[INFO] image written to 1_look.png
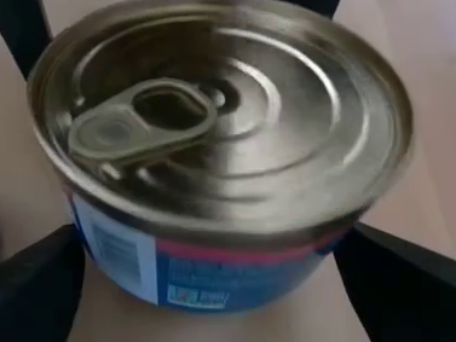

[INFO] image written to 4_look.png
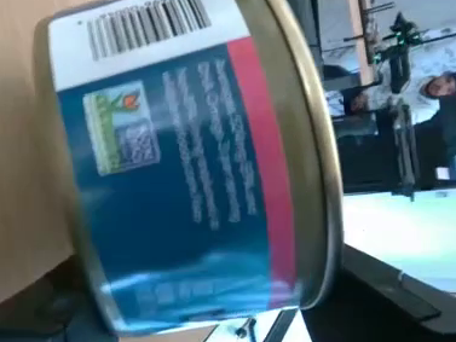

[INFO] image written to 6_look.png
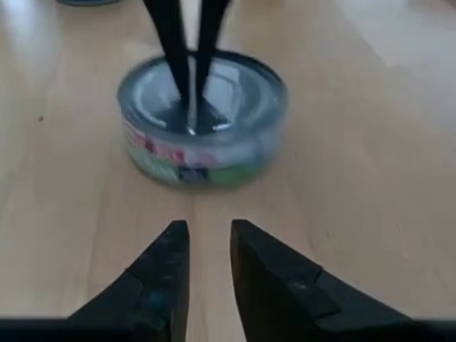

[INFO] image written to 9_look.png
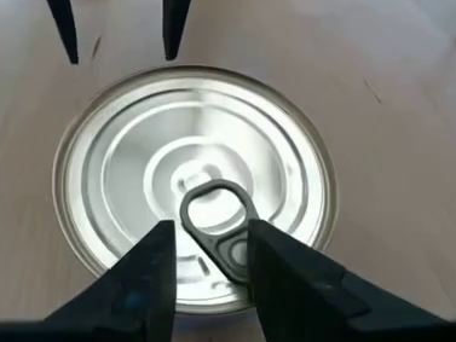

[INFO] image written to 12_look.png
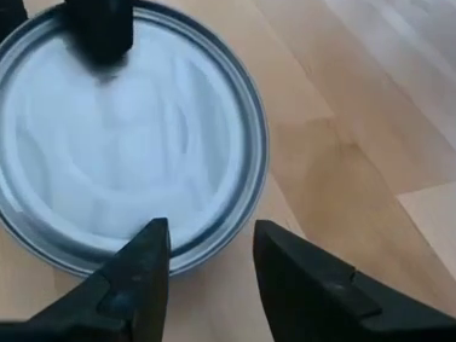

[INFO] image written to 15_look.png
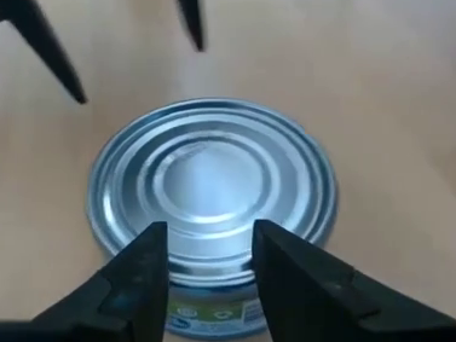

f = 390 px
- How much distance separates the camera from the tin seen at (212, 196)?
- about 0.132 meters
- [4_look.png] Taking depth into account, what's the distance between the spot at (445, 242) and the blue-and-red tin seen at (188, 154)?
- about 4.118 meters
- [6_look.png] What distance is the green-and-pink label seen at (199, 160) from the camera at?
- about 0.188 meters
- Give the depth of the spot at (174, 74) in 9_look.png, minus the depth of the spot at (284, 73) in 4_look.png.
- 0.070 meters
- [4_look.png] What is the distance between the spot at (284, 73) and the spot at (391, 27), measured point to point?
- about 3.042 meters
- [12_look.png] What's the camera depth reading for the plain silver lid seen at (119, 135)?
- about 0.119 meters
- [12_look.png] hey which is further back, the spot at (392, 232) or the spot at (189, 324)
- the spot at (392, 232)
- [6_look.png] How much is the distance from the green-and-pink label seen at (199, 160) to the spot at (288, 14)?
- about 0.230 meters
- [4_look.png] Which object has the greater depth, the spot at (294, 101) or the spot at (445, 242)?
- the spot at (445, 242)
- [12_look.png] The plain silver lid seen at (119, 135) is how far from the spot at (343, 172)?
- about 0.095 meters
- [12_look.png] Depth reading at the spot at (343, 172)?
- about 0.169 meters
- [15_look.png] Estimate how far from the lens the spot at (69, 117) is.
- about 0.184 meters
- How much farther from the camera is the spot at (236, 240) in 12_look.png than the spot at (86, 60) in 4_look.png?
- 0.071 meters
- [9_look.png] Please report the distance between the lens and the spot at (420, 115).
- about 0.220 meters
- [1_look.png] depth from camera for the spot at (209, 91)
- about 0.089 meters
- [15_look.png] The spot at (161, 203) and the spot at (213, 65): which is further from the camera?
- the spot at (213, 65)
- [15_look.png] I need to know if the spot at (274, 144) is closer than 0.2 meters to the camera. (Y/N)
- Y
